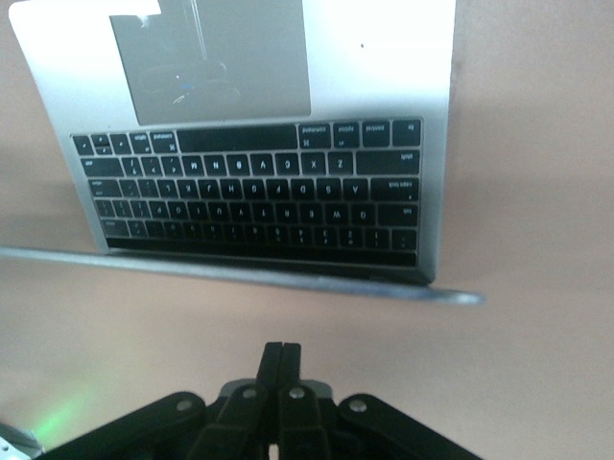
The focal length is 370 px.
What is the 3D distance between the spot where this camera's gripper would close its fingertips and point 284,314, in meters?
0.17

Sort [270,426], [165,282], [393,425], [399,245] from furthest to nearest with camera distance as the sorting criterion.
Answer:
[165,282] → [399,245] → [270,426] → [393,425]

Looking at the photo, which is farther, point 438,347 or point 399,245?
point 438,347

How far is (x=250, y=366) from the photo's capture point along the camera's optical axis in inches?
14.68

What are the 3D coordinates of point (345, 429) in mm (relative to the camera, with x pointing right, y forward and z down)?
(10, 106, 57)

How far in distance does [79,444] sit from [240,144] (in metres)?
0.21

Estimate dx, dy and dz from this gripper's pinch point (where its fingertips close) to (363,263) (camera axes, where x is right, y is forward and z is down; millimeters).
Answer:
(51, 116, -36)

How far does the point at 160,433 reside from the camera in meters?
0.10

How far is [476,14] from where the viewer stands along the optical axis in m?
0.20

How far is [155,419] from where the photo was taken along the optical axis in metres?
0.10

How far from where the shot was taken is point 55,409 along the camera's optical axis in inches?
20.49

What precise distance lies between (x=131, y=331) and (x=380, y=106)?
0.34m

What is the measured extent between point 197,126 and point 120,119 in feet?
0.22

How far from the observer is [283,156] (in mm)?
260

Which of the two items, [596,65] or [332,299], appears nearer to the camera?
[596,65]

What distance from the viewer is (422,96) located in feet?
0.72

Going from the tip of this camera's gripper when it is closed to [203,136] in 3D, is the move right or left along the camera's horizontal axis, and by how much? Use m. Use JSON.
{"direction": "left", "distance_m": 0.066}

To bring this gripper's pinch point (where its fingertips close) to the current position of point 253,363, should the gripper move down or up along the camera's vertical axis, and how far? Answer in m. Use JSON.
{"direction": "down", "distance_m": 0.073}

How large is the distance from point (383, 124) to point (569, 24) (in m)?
0.11

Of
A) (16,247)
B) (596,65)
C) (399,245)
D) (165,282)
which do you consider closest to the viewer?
(596,65)

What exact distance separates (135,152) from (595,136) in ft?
1.02

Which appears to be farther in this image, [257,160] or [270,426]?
[257,160]

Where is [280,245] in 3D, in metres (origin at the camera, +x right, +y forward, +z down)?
(-0.023, 0.292, 0.011)

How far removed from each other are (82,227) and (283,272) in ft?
0.66

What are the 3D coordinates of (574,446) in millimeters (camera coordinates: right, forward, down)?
(224, 311, 181)

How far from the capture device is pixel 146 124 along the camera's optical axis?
278mm

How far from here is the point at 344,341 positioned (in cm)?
32.7
